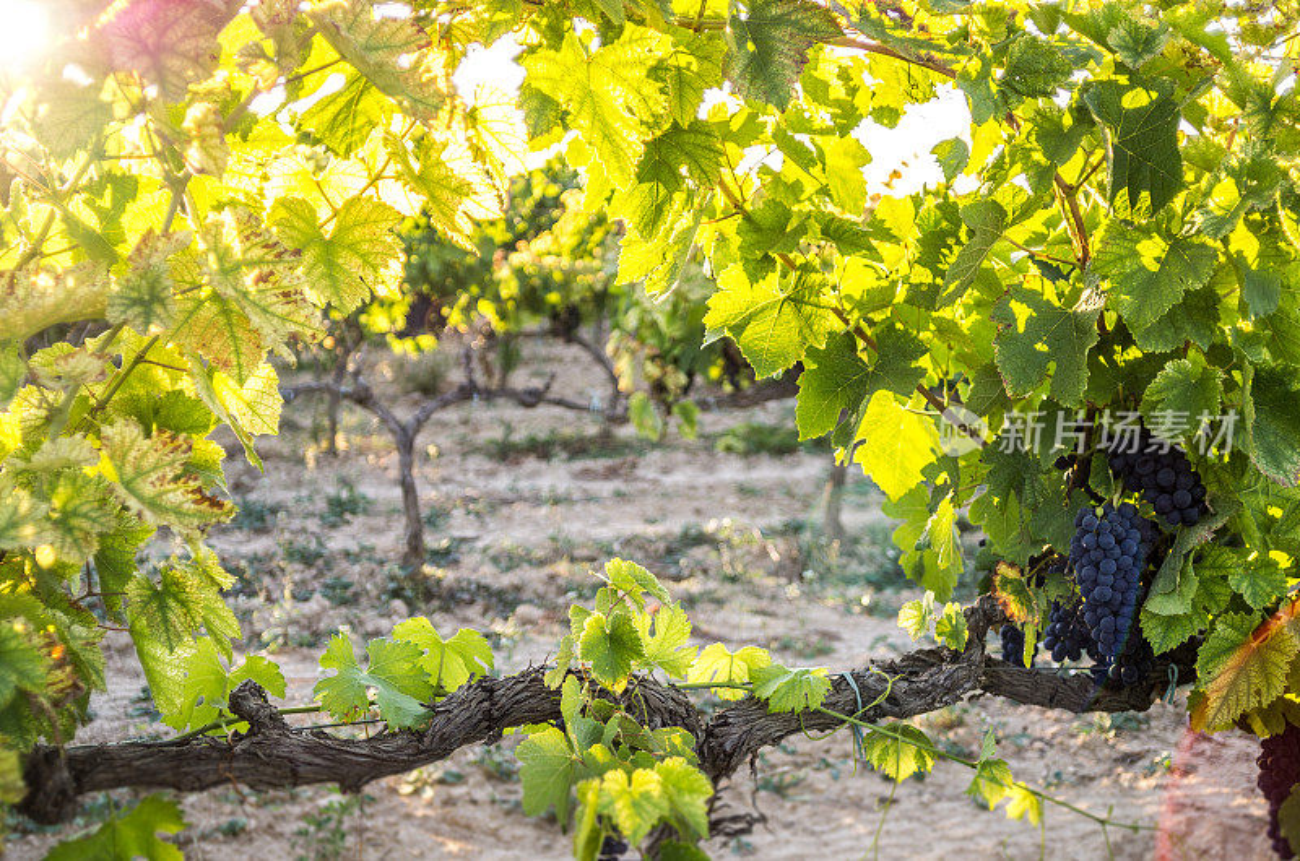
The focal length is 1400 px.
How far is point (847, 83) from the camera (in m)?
1.374
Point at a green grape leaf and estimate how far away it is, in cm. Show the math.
Pixel: (603, 96)
Endpoints: (563, 43), (641, 148)
Apparent span = √((641 − 563)² + (148 − 43)²) = 131 px
Real span ≈ 11.0 cm
Depth = focal length × real span ÷ apparent span = 1400 × 11.0 ÷ 131 = 117.6 cm
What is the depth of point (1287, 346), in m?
1.336
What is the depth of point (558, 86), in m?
1.166
